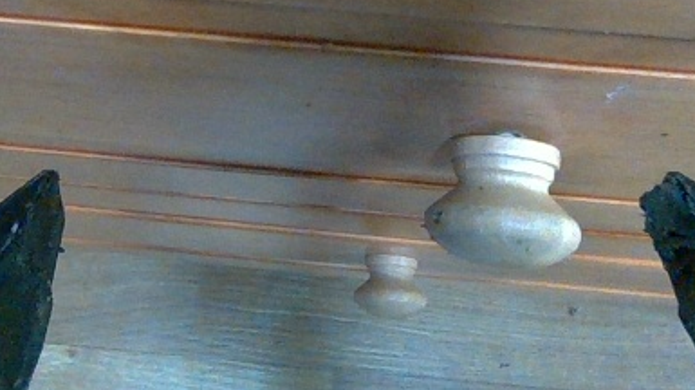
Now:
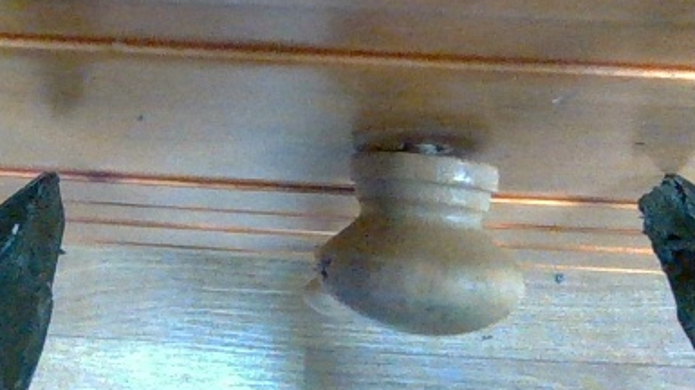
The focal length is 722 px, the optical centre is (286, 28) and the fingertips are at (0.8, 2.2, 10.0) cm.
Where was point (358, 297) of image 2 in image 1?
[465, 234]
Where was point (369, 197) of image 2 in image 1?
[468, 168]
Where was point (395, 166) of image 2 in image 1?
[489, 144]
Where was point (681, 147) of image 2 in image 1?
out of view
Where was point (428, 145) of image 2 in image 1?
[509, 133]
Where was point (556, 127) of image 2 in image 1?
[607, 119]
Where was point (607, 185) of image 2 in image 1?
[641, 182]
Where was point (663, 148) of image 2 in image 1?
[682, 141]
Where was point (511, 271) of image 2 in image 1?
[573, 221]
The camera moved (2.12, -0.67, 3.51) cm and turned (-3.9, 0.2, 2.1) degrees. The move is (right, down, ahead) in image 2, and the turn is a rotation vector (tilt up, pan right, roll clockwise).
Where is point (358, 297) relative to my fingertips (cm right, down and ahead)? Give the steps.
Match in image 1: (465, 234)
Lens distortion: small
Corrected for the turn = (465, 234) rotated by (3.9, -0.2, -2.1) degrees = (466, 175)
Shift in y = 175 - 297 = -122 px
Pixels from centre = 175 - 28 = 147 px
Depth = (focal length * move down - pixels from centre * move ahead) / shift = (722 * (-0.67) - 147 * 3.51) / (-122) = (-483.74 - 515.97) / (-122) = -999.71 / (-122) = 8.2 cm
Right of the camera = (x - centre x) * depth / focal length = (358 - 286) * 8.2 / 722 = 0.8 cm
Down from the camera = (y - centre y) * depth / focal length = (297 - 28) * 8.2 / 722 = 3.1 cm
From the fingertips = (right, down, depth) - fingertips = (0.8, 3.1, 8.2) - (0.8, 2.2, 10.0) = (0.0, 0.9, -1.8) cm
Between the fingers? yes
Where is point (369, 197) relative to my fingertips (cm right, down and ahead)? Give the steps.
Match in image 1: (468, 168)
Lens distortion: small
Corrected for the turn = (468, 168) rotated by (3.9, -0.2, -2.1) degrees = (467, 111)
Shift in x = 467 - 369 = 98 px
Pixels from centre = 467 - 286 = 181 px
Depth = (focal length * move right - pixels from centre * move ahead) / shift = (722 * 2.12 - 181 * 3.51) / 98 = (1530.64 - 635.31) / 98 = 895.33 / 98 = 9.1 cm
Right of the camera = (x - centre x) * depth / focal length = (369 - 286) * 9.1 / 722 = 1.0 cm
Down from the camera = (y - centre y) * depth / focal length = (197 - 28) * 9.1 / 722 = 2.1 cm
From the fingertips = (right, down, depth) - fingertips = (1.0, 2.1, 9.1) - (0.8, 2.2, 10.0) = (0.2, -0.1, -0.9) cm
Between the fingers? yes
